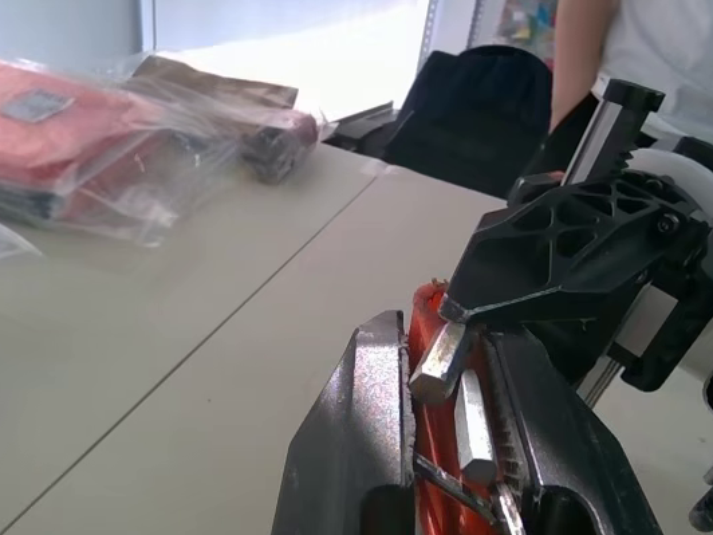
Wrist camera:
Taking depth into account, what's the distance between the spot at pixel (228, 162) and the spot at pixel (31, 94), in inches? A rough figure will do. 7
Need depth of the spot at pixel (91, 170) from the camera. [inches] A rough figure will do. 18
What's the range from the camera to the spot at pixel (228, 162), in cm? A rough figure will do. 58
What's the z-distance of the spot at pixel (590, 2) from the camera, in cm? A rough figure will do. 80
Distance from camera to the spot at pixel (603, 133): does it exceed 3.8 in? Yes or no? Yes.
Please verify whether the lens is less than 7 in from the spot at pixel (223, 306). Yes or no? No.
